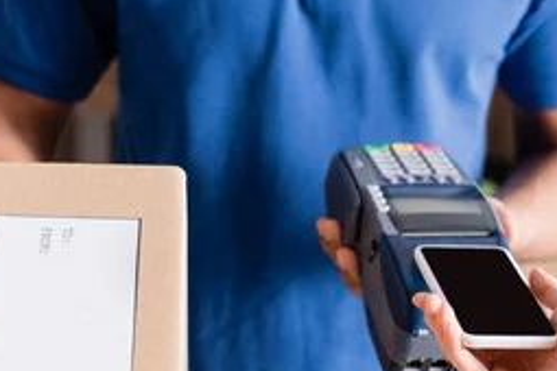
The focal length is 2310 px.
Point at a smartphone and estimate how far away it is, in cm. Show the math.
Location: (486, 295)
Edges: (424, 245), (553, 345)
Size in pixels = √((553 - 424)² + (345 - 245)²) = 163 px
True size ≈ 10.8 cm
Distance from the camera = focal length · true size / size in pixels = 2310 · 10.8 / 163 = 153.1 cm
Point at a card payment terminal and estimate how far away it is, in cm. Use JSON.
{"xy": [394, 232], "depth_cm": 158.4}
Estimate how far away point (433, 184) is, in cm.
163.8
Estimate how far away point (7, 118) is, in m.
1.849
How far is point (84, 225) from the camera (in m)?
1.480
